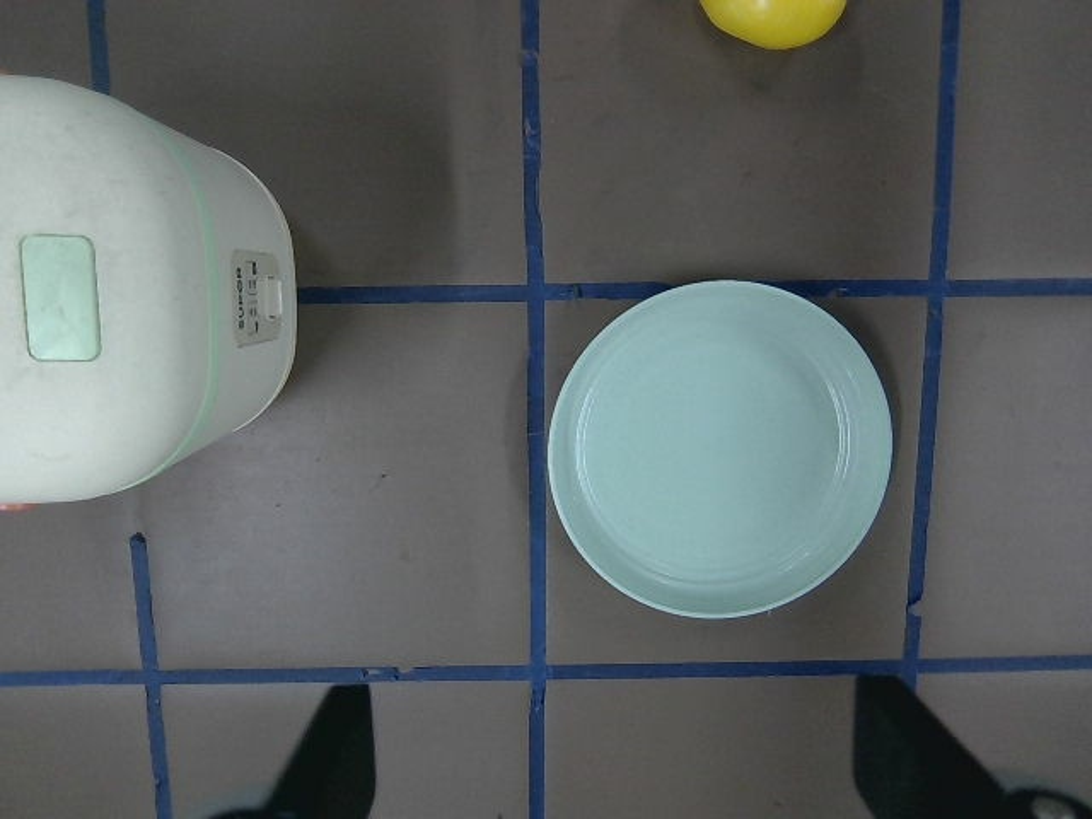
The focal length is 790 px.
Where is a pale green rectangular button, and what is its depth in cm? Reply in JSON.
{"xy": [58, 263], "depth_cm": 28.3}
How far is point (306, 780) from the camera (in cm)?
11.3
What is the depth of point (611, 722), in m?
0.516
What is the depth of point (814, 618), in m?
0.506
